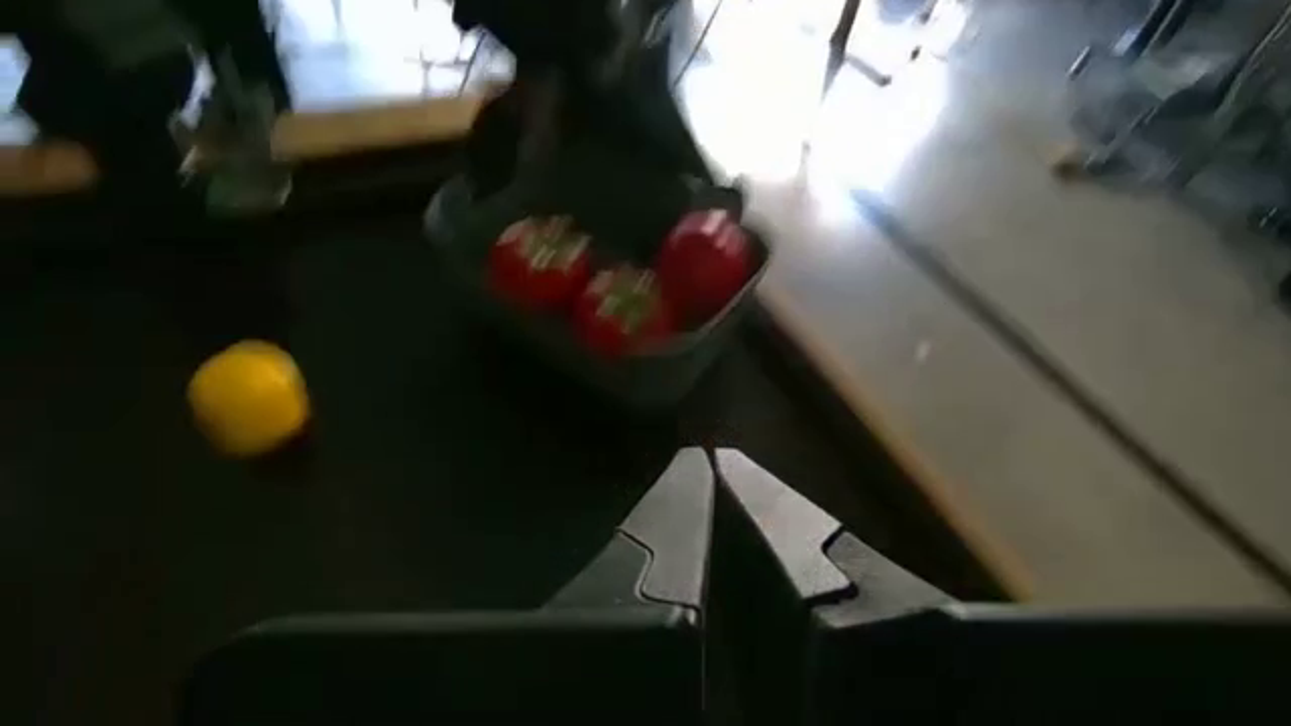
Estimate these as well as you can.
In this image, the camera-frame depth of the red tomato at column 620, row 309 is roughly 39.4 centimetres.
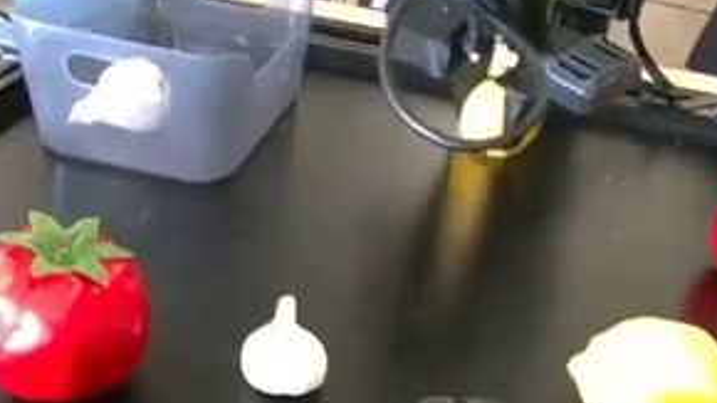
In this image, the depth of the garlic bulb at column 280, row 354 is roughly 32.8 centimetres.
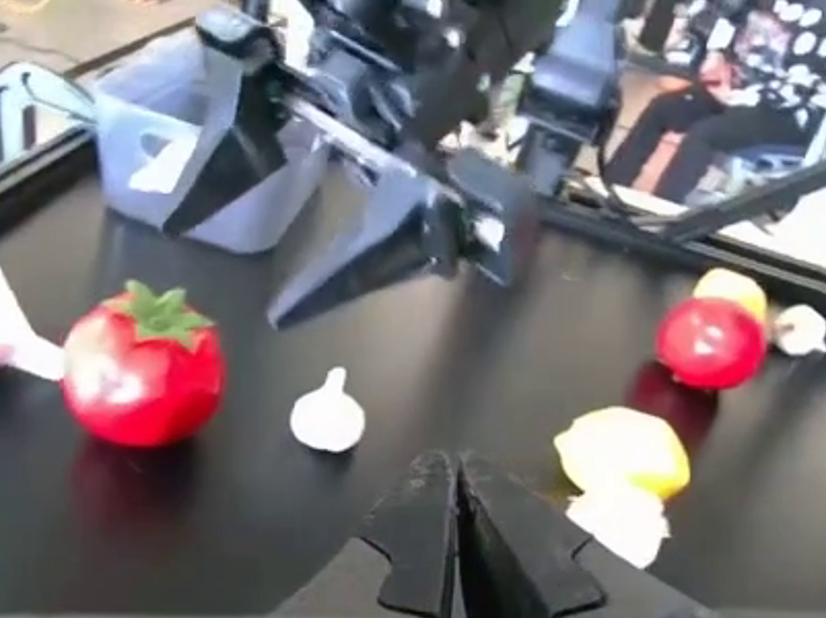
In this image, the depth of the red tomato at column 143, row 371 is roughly 27.3 centimetres.
